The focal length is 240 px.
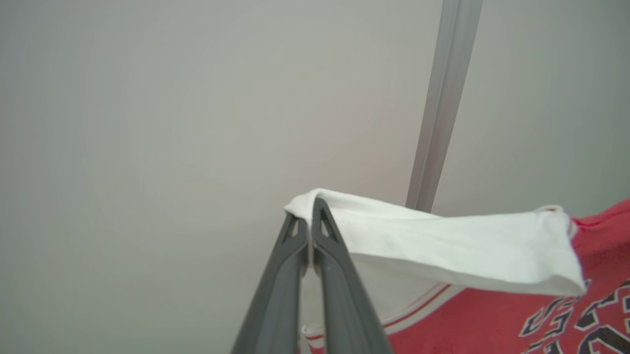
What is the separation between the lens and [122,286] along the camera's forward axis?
31.2 cm

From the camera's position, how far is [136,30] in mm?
226

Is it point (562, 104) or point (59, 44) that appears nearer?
point (59, 44)

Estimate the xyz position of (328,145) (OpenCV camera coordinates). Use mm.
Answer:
(18, -32, 312)

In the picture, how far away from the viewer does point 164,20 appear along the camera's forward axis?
0.749 feet

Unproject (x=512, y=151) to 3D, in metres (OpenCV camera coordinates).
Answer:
(0.362, -0.036, 0.435)

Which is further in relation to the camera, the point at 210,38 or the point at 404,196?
the point at 404,196

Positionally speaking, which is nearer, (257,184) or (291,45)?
(291,45)

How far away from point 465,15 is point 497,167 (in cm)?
29.0

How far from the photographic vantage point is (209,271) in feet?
1.135

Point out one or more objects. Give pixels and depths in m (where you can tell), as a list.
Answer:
- white sleeve (442, 246)
- pale wall (147, 123): 0.240 m

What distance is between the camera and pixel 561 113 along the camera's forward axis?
1.385 ft

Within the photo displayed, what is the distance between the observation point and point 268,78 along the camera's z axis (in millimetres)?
251

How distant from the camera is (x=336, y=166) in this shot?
0.332 metres

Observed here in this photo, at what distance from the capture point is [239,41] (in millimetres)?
251

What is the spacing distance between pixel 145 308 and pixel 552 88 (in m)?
0.725

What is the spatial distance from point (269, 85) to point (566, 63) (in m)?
0.475

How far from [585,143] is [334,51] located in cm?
59.5
